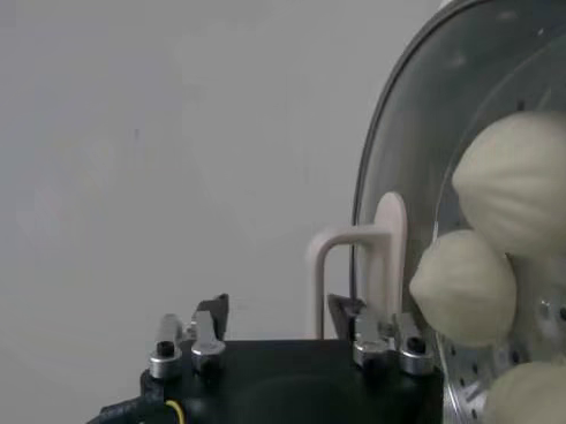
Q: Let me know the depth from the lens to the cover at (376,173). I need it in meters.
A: 0.305 meters.
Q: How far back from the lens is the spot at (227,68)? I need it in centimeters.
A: 48.7 centimeters.
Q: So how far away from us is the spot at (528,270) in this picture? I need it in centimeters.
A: 23.3 centimeters.
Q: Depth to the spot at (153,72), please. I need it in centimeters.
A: 47.7 centimeters.
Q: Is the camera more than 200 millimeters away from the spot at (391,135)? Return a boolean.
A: True
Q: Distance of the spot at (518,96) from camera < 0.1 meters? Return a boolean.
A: False
